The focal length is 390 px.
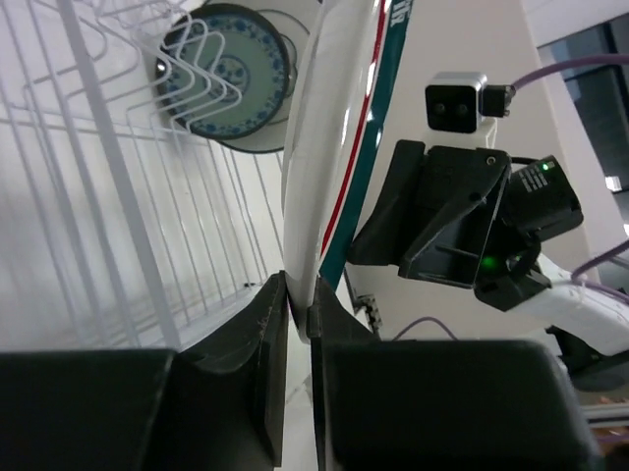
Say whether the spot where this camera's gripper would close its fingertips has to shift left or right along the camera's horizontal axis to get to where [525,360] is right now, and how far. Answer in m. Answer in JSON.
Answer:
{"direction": "right", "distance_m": 0.025}

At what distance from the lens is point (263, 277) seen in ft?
1.809

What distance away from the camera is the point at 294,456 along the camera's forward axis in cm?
50.2

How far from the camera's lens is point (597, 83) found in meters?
3.281

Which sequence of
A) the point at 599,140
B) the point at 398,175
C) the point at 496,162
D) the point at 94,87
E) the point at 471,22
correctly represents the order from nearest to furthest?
the point at 94,87
the point at 496,162
the point at 398,175
the point at 471,22
the point at 599,140

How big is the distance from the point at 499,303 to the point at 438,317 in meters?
0.651

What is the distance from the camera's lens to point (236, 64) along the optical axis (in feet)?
1.398

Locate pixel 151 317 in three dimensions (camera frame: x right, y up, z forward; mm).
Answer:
(-150, -73, 345)

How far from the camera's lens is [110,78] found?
36.6cm

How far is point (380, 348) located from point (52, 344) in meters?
0.299

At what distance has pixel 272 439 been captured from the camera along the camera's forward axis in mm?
78

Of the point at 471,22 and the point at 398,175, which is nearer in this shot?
the point at 398,175

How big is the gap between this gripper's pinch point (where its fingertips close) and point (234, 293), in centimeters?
34.2

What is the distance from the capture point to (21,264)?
0.254 metres

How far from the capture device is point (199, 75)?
419 mm

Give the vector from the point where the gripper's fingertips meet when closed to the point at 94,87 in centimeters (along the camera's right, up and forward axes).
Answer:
(-11.5, 9.9, 5.8)

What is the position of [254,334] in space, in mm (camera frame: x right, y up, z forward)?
(-15, -23, 88)

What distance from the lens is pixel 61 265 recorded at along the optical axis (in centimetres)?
27.8

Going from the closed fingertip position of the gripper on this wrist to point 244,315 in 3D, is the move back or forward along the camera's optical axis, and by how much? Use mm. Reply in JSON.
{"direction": "back", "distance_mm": 48}

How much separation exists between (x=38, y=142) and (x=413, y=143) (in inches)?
11.33

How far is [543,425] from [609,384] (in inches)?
23.97

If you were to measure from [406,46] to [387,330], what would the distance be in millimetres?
771

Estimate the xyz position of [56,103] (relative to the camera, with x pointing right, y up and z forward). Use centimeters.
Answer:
(-21.2, 10.8, 30.9)

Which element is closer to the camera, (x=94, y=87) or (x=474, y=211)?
(x=94, y=87)

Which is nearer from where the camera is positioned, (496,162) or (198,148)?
(496,162)

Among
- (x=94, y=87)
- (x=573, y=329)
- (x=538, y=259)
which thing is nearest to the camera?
(x=94, y=87)

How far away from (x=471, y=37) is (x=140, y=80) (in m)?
0.862
